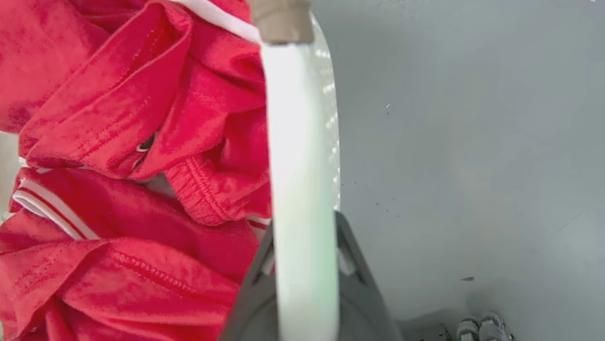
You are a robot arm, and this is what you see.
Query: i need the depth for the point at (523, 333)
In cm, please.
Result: 43.4cm
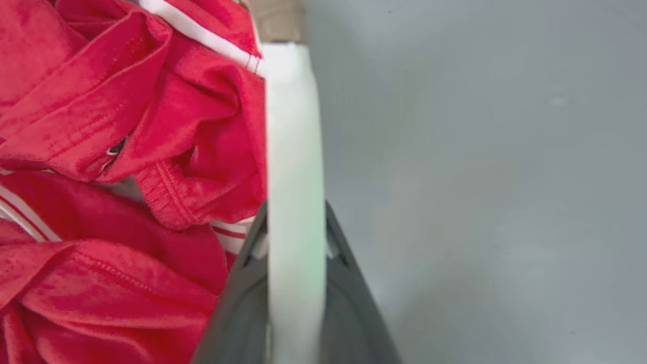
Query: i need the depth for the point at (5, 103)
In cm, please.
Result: 16.8cm
